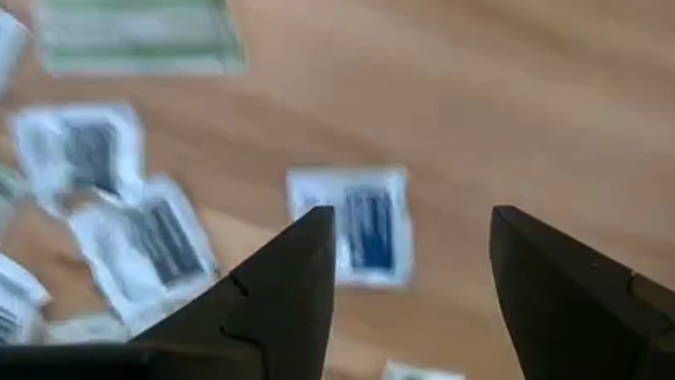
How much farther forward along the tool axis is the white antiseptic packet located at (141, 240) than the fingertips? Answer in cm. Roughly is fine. 10 centimeters more.
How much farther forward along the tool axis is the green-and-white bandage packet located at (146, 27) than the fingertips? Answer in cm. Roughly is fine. 12 centimeters more.
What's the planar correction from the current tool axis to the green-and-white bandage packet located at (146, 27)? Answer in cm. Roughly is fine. Go 10 centimeters left and 2 centimeters up.
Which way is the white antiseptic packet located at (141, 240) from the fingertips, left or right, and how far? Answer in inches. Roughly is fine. Something like 4 inches left.
